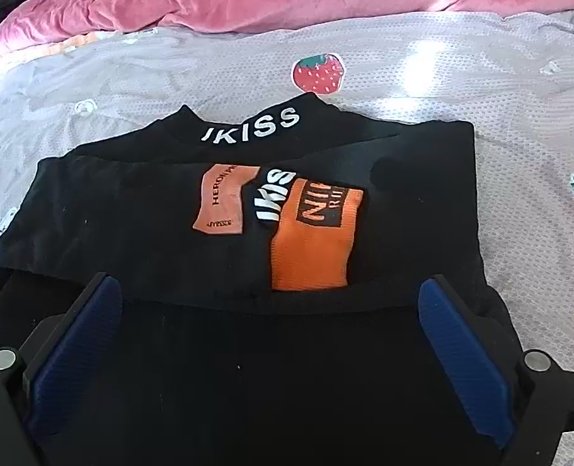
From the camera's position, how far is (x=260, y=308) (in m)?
0.236

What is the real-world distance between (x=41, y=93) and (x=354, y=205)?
1.793 ft

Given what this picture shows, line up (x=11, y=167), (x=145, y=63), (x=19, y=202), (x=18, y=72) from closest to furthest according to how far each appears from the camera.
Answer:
1. (x=19, y=202)
2. (x=11, y=167)
3. (x=145, y=63)
4. (x=18, y=72)

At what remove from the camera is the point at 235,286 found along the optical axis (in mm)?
247

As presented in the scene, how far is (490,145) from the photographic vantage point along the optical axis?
0.962 ft

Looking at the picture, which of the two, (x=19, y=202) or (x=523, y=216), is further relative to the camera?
(x=19, y=202)

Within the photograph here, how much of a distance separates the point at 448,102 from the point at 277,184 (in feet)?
0.585

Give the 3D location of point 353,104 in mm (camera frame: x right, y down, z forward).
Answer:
(64, -119, 345)

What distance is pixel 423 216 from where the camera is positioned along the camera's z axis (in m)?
0.247

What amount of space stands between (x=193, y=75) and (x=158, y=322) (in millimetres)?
331

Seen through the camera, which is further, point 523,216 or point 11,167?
point 11,167

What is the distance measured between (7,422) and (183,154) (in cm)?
31.8

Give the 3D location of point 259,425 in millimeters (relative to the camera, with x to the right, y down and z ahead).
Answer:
(-13, 103, 187)

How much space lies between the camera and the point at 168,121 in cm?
36.4

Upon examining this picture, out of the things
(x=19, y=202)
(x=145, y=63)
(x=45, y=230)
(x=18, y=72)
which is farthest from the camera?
(x=18, y=72)

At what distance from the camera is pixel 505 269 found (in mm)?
223

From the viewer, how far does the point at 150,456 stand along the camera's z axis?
181mm

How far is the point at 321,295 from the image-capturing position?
0.230 m

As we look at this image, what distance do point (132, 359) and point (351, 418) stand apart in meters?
0.136

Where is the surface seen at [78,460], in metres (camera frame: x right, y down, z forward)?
(-0.121, 0.143, 0.179)

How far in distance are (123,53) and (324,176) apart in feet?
1.457

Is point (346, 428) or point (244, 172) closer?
point (346, 428)

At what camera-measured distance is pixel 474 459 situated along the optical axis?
0.150 metres
